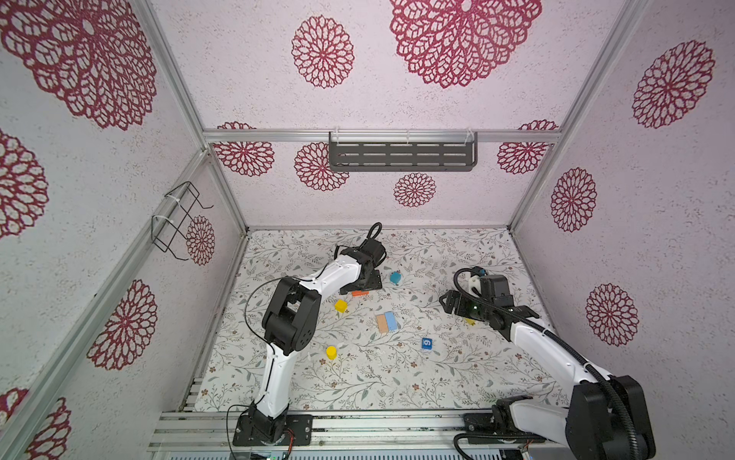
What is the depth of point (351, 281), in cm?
71.9
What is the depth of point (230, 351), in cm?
89.6
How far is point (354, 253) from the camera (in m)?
0.738
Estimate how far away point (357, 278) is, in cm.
72.1
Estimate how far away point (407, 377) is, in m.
0.846
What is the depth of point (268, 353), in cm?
59.4
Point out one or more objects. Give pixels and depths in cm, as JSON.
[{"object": "yellow wooden cylinder", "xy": [331, 352], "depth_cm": 86.8}]
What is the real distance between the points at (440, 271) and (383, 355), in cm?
39.7
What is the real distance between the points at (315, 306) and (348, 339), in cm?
41.4
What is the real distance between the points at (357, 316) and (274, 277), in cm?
35.7
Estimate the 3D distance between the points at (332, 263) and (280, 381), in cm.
27.4
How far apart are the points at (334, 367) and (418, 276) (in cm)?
45.0
